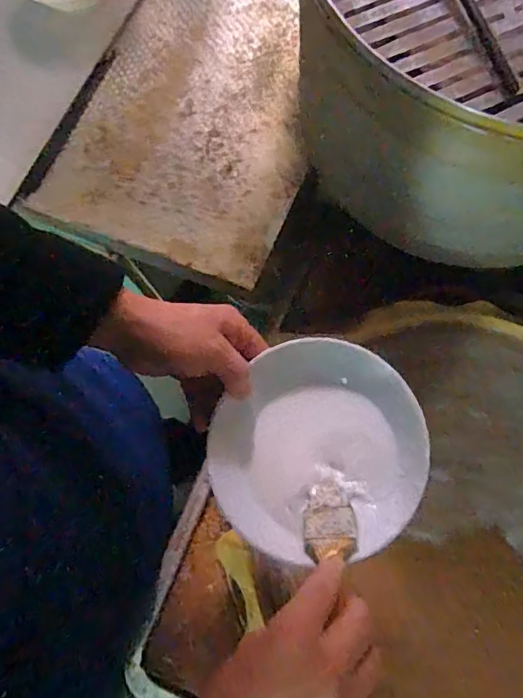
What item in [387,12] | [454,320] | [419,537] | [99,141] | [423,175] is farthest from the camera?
[99,141]

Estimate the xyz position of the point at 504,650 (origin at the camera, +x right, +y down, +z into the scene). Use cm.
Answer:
(24.6, 30.0, 53.4)

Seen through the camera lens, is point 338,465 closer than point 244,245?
Yes

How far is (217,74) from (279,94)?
0.093 meters

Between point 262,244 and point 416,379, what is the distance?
25.2cm

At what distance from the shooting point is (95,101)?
711 millimetres

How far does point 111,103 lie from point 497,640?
2.607ft

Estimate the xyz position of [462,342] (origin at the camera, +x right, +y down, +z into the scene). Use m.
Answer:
(0.247, -0.009, 0.620)

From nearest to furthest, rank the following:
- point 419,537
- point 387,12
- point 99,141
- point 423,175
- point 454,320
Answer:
point 387,12 → point 423,175 → point 419,537 → point 454,320 → point 99,141

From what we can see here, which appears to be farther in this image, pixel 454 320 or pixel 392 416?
pixel 454 320

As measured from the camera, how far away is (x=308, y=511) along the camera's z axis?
44.3 cm

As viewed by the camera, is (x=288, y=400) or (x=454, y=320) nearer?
(x=288, y=400)

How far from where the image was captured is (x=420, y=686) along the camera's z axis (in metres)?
0.537

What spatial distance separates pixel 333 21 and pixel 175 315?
0.934ft

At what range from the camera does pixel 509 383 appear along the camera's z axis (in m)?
0.614

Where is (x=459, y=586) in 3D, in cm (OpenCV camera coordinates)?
(20.8, 24.4, 55.1)

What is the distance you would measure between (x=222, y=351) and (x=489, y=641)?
410 mm

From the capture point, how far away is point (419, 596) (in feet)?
1.816

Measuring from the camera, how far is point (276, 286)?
0.652 m

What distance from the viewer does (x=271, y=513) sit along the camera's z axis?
45.3cm

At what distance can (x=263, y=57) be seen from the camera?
718 millimetres

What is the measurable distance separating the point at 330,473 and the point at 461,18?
42.1 cm

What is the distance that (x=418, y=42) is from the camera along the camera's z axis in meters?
0.430
